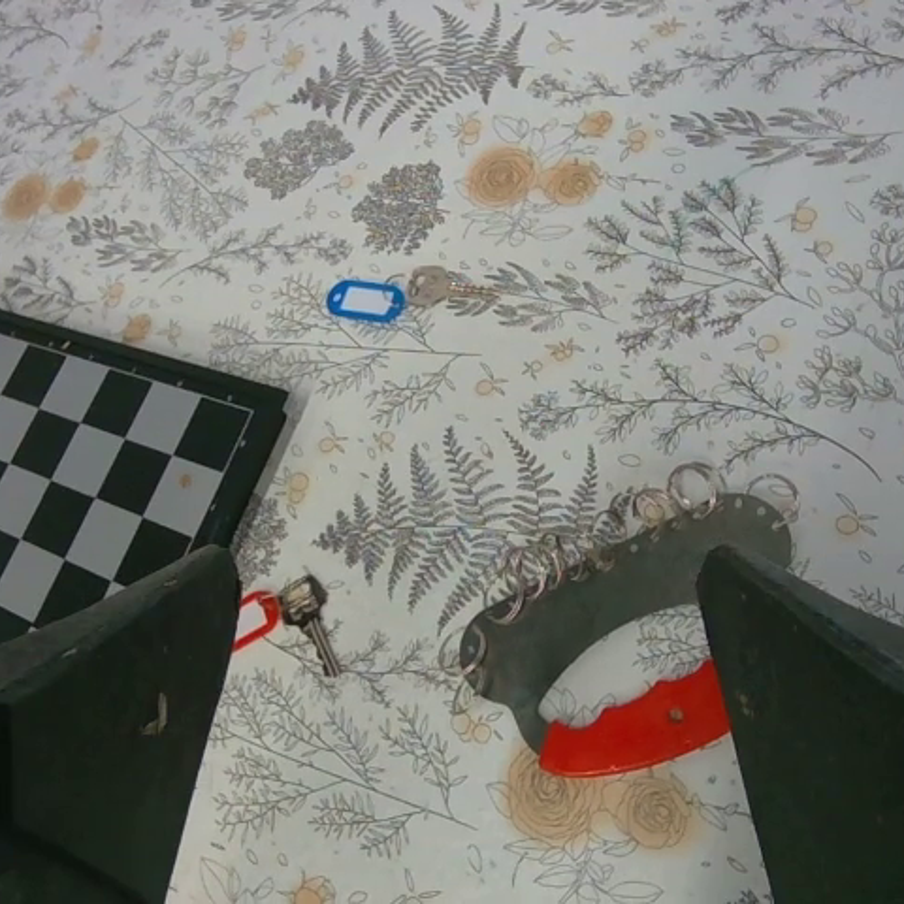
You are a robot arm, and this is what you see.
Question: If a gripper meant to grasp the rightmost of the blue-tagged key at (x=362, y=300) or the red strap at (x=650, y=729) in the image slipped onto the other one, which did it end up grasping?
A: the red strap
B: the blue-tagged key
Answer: B

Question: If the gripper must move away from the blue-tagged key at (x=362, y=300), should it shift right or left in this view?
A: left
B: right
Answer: B

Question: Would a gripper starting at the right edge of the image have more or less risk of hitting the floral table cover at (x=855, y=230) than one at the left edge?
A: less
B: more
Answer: B

